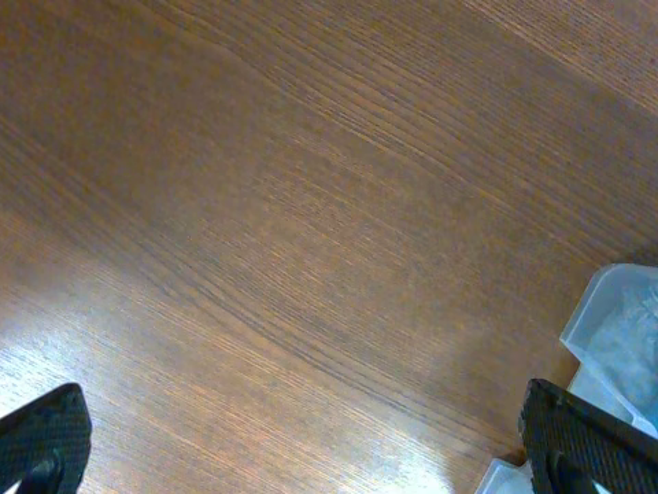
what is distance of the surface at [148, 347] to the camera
334 millimetres
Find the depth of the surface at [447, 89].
305 millimetres
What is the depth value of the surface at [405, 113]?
308 millimetres
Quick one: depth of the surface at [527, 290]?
326 millimetres
